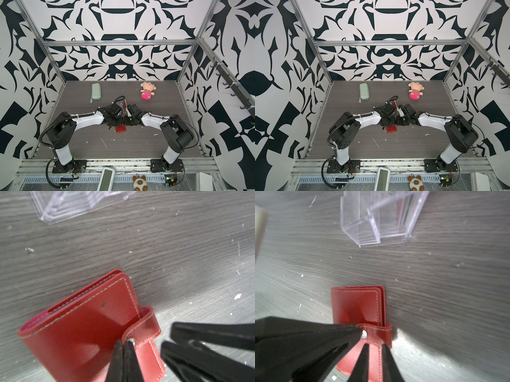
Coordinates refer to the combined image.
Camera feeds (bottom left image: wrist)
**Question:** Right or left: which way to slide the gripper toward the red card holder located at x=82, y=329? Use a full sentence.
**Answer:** To grasp the red card holder located at x=82, y=329, the jaws have to slide left.

